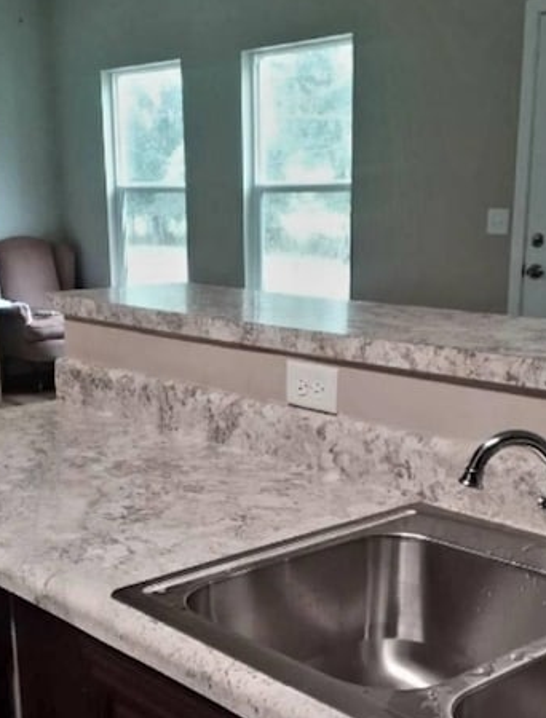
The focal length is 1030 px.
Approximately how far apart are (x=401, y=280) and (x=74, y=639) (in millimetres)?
4382

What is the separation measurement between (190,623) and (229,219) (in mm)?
5440

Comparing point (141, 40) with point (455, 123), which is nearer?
point (455, 123)

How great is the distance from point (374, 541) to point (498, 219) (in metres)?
3.77

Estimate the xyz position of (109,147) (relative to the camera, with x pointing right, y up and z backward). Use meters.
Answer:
(-1.13, 1.44, -7.24)

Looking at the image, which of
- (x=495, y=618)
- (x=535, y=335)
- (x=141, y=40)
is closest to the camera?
(x=495, y=618)

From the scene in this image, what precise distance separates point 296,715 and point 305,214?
5.28 meters

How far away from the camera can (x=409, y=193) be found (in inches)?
209

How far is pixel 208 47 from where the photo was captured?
6309mm

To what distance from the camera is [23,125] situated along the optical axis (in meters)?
7.47

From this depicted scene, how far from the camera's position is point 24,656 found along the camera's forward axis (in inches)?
50.2

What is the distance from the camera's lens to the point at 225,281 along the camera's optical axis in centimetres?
647

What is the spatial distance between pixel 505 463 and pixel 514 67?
378cm

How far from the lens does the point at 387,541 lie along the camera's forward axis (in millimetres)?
1374

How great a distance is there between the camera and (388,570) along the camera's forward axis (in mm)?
1378

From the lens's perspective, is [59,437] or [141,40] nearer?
[59,437]

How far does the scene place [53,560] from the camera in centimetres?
123

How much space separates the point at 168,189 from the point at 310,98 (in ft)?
4.45

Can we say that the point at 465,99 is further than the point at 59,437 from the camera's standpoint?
Yes

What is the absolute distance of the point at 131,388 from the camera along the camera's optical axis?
2.00m

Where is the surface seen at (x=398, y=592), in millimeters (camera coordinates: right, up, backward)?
(170, -316, -1374)

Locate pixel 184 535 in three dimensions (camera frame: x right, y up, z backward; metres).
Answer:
(-0.12, -0.23, -1.33)

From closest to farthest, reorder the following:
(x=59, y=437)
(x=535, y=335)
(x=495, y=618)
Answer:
(x=495, y=618) < (x=535, y=335) < (x=59, y=437)
